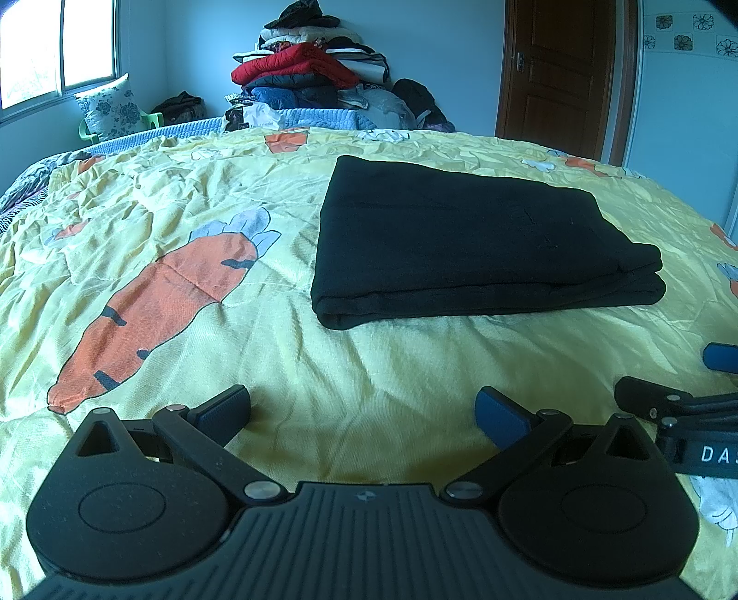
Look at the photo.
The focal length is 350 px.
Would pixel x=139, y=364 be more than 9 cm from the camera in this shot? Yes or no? yes
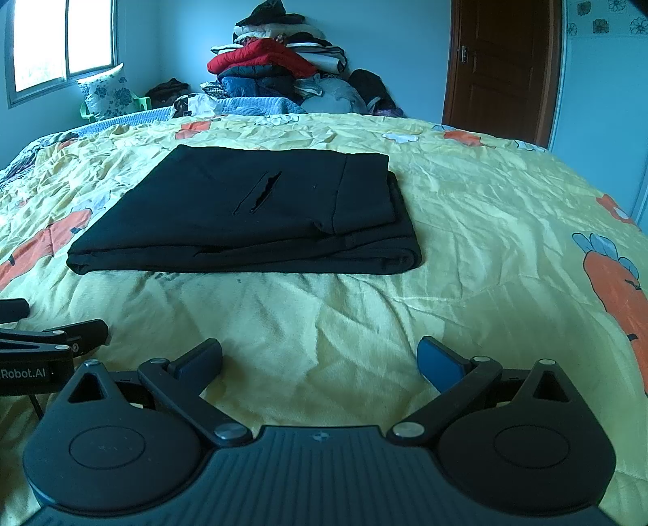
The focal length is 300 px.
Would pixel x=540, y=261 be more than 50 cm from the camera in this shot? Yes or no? no
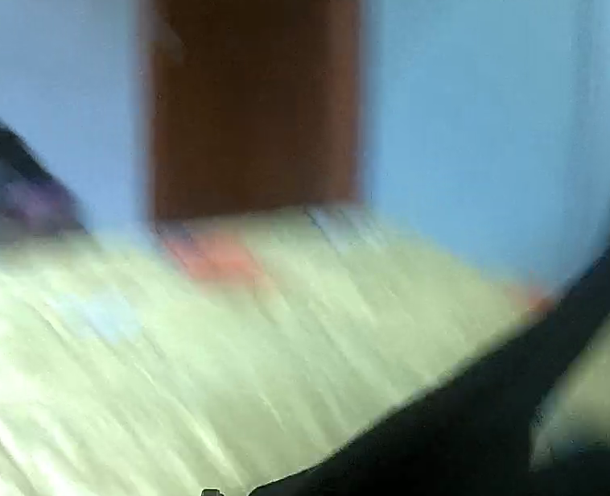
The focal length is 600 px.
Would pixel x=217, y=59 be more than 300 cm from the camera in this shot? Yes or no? no
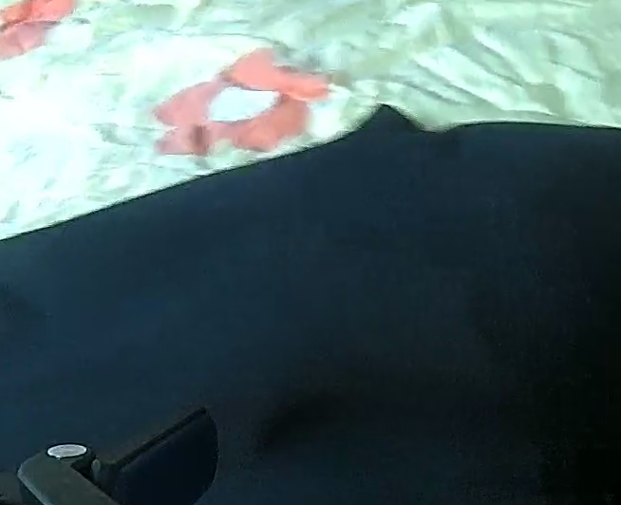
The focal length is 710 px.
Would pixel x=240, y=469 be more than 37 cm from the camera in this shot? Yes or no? no
